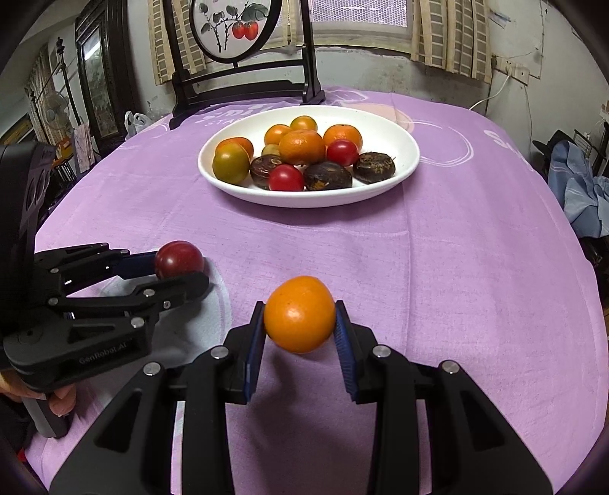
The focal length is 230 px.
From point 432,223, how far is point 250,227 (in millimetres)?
158

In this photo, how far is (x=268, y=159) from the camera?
21.6 centimetres

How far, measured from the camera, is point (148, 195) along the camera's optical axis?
25.4cm

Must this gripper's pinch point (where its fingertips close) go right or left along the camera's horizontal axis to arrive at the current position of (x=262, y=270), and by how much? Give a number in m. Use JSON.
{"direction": "left", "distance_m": 0.029}

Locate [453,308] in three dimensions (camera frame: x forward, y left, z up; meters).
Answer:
(0.130, -0.102, -0.040)

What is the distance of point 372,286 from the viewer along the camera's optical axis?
0.499ft

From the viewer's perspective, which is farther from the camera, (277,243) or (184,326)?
(277,243)

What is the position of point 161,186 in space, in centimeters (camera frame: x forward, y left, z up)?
(26.2, 18.5, 8.3)

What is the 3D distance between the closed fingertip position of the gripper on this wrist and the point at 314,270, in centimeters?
4.2

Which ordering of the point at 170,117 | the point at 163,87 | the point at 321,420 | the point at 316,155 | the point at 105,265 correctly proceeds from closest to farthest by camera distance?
the point at 321,420, the point at 105,265, the point at 316,155, the point at 170,117, the point at 163,87

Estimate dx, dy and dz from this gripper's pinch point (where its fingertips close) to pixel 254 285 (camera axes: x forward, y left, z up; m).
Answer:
(0.031, 0.034, 0.011)

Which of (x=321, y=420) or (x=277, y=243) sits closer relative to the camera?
(x=321, y=420)

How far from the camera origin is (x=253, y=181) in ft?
0.74

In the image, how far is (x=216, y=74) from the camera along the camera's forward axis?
40.1 cm

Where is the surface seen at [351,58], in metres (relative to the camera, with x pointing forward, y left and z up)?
(0.742, -0.212, 0.815)

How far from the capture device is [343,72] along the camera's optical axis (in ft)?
2.63

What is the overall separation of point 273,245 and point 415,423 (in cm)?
15.6

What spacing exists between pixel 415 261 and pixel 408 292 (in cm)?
2.8

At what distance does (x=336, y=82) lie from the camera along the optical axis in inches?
33.51

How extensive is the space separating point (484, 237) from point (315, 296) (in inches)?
6.71

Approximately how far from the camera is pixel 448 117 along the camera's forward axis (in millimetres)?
337

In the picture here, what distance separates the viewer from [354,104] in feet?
1.24

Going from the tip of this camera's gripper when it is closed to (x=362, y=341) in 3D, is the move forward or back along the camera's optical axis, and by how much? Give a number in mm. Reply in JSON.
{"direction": "back", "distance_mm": 45}

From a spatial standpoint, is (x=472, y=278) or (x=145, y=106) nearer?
(x=472, y=278)

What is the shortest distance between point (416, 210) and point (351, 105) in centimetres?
30.1

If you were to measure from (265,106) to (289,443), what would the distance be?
0.53 metres

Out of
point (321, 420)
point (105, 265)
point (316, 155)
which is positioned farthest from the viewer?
point (316, 155)
